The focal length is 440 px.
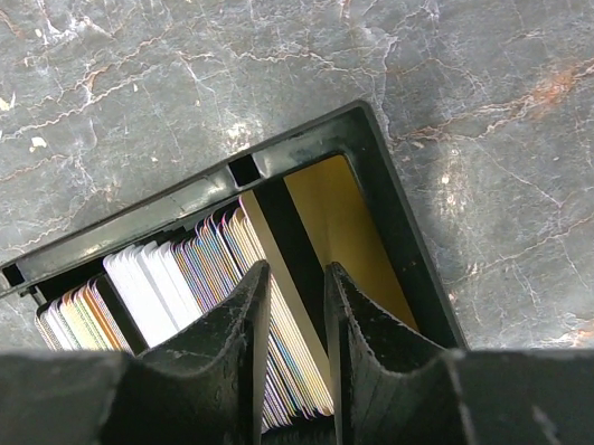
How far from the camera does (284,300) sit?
157 mm

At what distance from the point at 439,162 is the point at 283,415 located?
12.0cm

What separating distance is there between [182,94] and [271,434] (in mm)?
150

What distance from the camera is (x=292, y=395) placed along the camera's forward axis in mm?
172

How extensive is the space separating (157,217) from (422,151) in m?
0.109

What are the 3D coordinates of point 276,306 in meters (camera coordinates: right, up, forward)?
(-0.007, -0.030, 0.159)

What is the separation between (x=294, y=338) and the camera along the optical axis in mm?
163

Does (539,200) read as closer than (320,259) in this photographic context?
No

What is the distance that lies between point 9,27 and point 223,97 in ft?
0.363

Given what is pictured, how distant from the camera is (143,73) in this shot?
7.70 inches

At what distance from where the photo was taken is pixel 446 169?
0.177m

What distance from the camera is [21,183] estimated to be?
229 mm

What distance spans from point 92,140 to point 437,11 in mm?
164

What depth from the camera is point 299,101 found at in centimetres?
18.3

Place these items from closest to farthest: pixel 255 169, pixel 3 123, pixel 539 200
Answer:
1. pixel 255 169
2. pixel 539 200
3. pixel 3 123

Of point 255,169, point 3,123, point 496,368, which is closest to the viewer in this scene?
point 496,368

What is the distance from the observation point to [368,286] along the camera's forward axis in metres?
0.148

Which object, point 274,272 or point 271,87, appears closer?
point 274,272

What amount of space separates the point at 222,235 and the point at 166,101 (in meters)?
0.081

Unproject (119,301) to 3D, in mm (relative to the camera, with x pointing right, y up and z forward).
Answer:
(-70, -31, 173)

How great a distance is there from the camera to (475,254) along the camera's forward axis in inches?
7.25

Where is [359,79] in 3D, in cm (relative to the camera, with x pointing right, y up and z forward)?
(2.5, 5.7, 17.5)

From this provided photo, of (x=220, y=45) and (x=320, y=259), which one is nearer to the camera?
(x=320, y=259)
